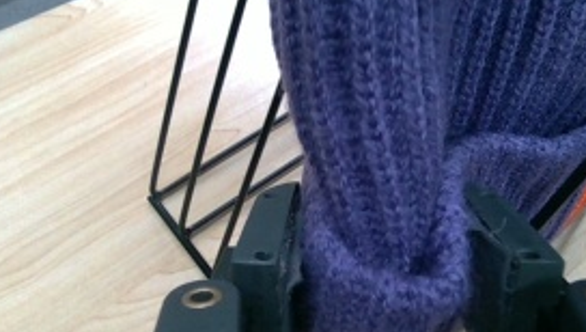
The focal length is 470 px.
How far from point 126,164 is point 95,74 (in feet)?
0.27

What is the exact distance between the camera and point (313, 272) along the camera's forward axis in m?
0.08

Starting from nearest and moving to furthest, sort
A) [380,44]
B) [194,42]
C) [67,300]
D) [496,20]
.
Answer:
[380,44]
[496,20]
[67,300]
[194,42]

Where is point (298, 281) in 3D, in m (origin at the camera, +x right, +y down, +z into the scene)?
(0.001, 0.019, 0.078)

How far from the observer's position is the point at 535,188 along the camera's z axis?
10.0cm

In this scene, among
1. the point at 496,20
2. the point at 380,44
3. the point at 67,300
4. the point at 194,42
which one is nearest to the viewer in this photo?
the point at 380,44

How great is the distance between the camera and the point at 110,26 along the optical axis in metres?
0.35

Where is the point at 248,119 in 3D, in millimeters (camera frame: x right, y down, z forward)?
(-27, -28, 295)

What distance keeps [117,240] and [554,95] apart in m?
0.22

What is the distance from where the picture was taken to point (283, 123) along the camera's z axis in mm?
291

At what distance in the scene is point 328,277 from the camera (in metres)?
0.07

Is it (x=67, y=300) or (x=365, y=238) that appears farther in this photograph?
(x=67, y=300)

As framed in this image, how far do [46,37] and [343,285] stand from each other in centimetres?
34.7

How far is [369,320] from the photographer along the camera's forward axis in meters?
0.07

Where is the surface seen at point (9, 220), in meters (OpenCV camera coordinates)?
(-0.151, 0.030, 0.258)

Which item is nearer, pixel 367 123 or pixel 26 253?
pixel 367 123

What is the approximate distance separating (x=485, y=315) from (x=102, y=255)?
21.6cm

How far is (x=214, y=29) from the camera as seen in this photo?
0.35 m

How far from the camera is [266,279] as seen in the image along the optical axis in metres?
0.07

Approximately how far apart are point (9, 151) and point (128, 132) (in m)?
0.07

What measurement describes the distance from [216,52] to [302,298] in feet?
0.91

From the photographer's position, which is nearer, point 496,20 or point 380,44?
point 380,44

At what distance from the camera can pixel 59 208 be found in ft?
0.86
